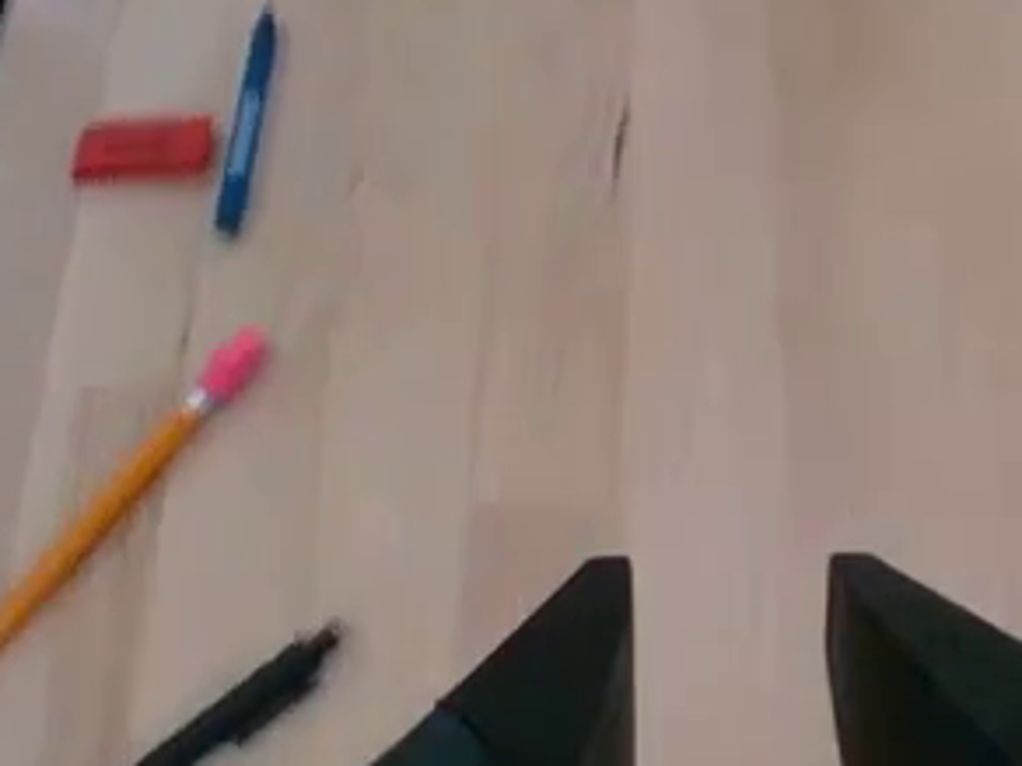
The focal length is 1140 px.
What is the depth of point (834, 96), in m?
0.373
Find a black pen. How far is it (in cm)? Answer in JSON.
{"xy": [285, 680], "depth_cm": 31.5}
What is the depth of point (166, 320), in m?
0.368
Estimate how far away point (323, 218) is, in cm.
37.5
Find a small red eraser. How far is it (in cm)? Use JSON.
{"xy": [127, 145], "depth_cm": 38.7}
